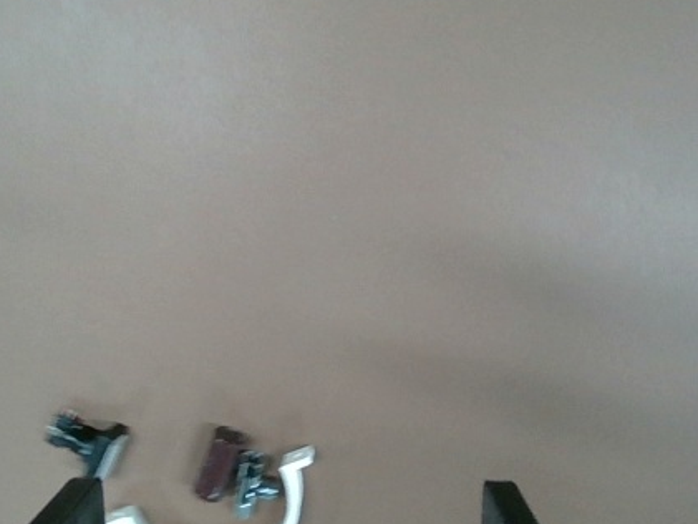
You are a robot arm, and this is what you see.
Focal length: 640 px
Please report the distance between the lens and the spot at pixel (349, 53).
It's about 20.6 in away.
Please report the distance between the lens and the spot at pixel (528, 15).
It's about 20.5 in away.
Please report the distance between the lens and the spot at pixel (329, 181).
It's about 21.2 in away.
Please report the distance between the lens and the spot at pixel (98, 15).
It's about 20.2 in away.
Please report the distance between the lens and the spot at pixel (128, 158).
It's about 20.9 in away.
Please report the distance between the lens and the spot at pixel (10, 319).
It's about 21.7 in away.
